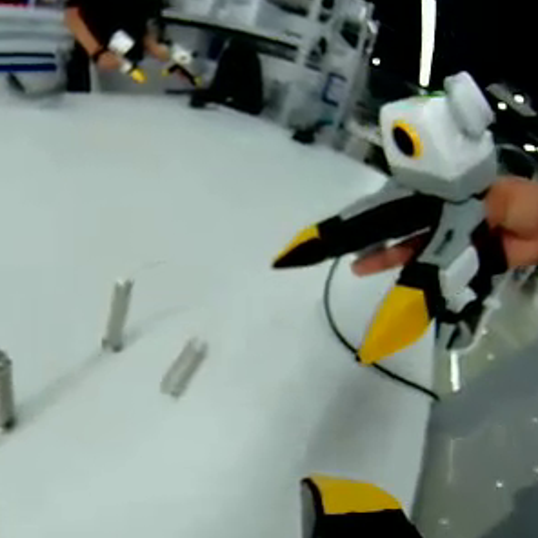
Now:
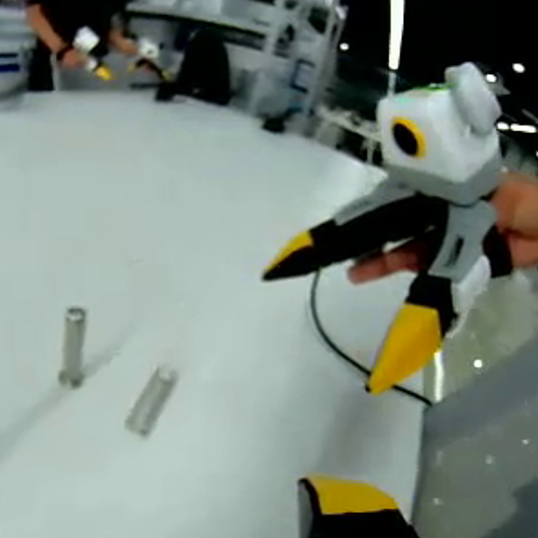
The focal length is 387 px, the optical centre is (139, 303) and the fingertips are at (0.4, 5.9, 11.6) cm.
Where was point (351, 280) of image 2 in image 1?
[355, 273]
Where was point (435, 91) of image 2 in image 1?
[433, 98]
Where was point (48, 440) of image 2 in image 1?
[90, 396]
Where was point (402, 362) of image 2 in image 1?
[389, 337]
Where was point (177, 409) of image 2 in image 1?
[205, 379]
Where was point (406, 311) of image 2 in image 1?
[394, 292]
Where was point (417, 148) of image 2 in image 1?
[413, 149]
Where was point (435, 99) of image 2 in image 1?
[431, 104]
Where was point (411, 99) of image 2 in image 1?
[411, 104]
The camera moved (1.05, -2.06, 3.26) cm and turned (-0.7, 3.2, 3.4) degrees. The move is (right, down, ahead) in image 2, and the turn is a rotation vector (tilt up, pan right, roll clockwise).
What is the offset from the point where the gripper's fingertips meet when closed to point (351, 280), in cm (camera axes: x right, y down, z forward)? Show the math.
In image 1: (355, 273)
Lens distortion: too large to triangulate
Depth ~ 25.9 cm
Right of the camera ~ 15.9 cm
Down from the camera ~ -1.7 cm
From the fingertips = (right, down, depth) - fingertips = (15.9, -1.7, 25.9) - (0.4, 5.9, 11.6) = (15.5, -7.6, 14.3) cm
Between the fingers? no
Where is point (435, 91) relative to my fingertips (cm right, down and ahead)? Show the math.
In image 1: (433, 98)
Lens distortion: too large to triangulate
Depth ~ 14.7 cm
Right of the camera ~ 16.9 cm
Down from the camera ~ -12.1 cm
From the fingertips = (right, down, depth) - fingertips = (16.9, -12.1, 14.7) - (0.4, 5.9, 11.6) = (16.5, -18.0, 3.1) cm
Between the fingers? no
